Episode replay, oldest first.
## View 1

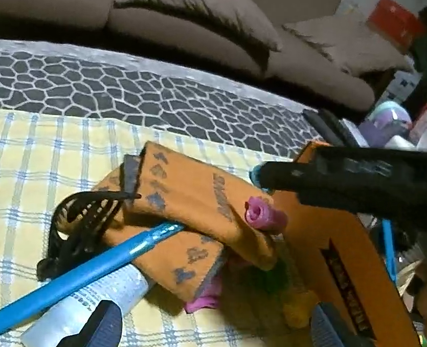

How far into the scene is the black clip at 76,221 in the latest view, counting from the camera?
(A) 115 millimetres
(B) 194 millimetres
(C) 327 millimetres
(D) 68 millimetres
B
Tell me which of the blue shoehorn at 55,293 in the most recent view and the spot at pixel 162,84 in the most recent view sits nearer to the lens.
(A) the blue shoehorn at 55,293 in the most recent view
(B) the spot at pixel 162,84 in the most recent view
A
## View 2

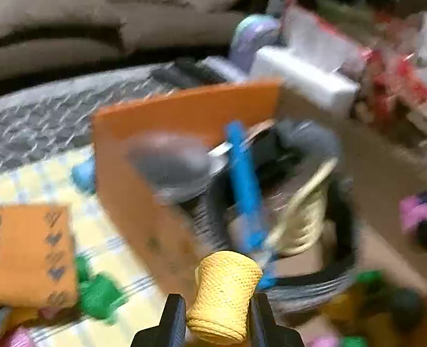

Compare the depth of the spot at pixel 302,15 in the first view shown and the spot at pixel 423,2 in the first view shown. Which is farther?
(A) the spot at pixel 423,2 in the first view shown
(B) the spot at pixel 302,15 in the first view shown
A
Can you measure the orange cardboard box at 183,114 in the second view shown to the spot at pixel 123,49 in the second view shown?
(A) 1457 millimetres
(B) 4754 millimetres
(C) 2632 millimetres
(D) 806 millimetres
D
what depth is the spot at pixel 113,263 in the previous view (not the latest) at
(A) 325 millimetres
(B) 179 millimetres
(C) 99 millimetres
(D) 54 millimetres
B
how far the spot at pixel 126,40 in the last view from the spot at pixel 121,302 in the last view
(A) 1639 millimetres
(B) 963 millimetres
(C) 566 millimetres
B
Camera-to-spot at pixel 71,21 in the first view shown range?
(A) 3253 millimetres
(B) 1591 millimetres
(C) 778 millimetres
C
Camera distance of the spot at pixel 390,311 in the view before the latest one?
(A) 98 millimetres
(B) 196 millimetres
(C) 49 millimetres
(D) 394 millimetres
B
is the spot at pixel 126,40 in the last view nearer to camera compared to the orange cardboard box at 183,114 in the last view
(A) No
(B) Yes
A
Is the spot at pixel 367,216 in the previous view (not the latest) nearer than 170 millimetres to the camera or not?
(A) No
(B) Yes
A
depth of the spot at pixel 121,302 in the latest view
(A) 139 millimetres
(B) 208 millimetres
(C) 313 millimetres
B
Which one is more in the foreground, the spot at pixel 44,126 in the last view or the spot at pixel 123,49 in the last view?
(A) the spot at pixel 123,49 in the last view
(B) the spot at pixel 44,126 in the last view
B
